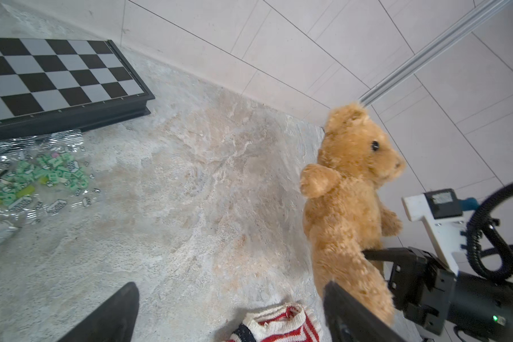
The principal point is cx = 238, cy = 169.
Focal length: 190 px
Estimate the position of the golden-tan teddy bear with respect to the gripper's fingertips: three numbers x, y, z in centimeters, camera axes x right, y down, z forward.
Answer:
16.2, -0.4, 16.3
